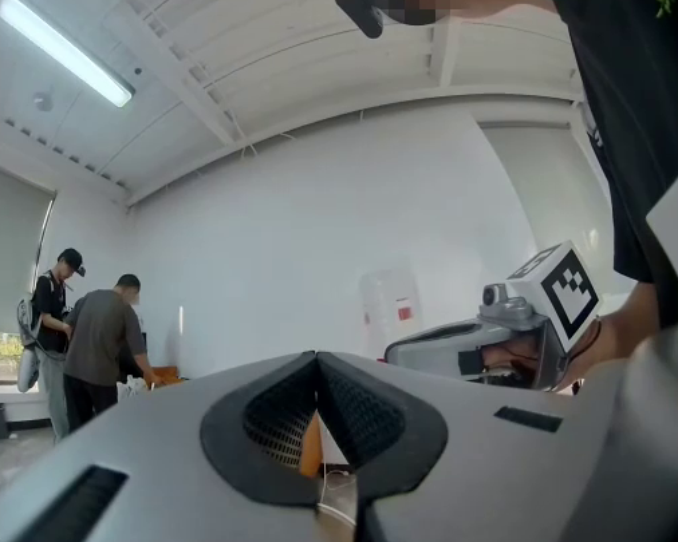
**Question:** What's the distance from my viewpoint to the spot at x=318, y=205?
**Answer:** about 154.4 centimeters

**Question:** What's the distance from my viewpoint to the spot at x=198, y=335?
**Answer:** about 153.6 centimeters

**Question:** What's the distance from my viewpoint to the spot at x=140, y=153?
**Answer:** about 145.6 centimeters

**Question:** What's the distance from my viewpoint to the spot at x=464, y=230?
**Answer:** about 131.7 centimeters

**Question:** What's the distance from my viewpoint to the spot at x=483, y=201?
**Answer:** about 132.4 centimeters

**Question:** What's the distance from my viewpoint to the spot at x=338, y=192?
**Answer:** about 153.2 centimeters

